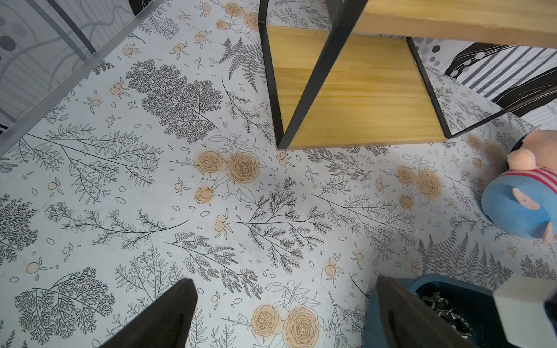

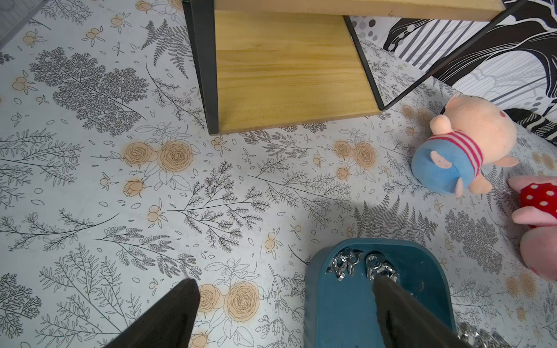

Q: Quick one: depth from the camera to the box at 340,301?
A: 24.6 centimetres
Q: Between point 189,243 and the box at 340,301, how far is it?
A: 19.6 centimetres
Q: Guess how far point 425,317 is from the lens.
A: 6.2 centimetres
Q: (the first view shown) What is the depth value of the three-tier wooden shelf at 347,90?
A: 31.8 centimetres
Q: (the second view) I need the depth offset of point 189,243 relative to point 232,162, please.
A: -3.8 centimetres
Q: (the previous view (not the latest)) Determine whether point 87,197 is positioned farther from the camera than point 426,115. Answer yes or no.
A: No
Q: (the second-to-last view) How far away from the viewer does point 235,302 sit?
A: 20.5 centimetres
